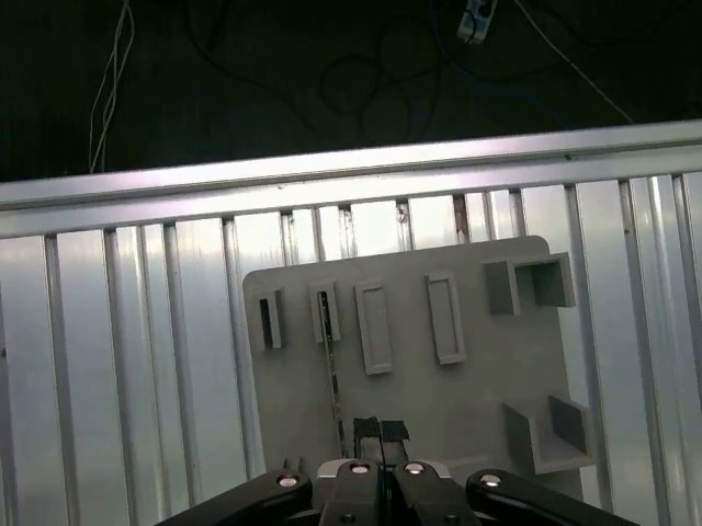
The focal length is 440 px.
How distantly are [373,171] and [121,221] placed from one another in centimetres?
17.5

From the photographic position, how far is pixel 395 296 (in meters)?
0.288

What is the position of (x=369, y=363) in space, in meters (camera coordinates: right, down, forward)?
(0.013, 0.060, 0.276)

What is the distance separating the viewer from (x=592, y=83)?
3.830ft

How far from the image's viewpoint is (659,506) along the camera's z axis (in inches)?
11.75

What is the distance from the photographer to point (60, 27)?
113.2cm

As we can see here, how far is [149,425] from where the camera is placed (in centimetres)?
28.8

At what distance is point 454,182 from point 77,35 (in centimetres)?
127.3

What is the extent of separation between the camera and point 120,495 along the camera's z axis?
0.285 meters

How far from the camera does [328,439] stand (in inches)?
11.19

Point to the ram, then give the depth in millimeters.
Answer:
(333, 373), 285 millimeters

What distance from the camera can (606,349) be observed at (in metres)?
0.300

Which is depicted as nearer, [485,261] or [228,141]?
[485,261]

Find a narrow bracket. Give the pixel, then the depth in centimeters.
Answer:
(317,311), 27.1 centimeters

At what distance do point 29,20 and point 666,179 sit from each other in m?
1.474

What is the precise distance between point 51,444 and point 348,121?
1.007 metres

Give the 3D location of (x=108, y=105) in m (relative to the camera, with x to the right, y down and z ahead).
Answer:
(-0.629, -0.428, 1.122)

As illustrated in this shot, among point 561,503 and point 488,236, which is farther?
point 488,236

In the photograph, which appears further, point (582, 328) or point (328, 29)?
point (328, 29)
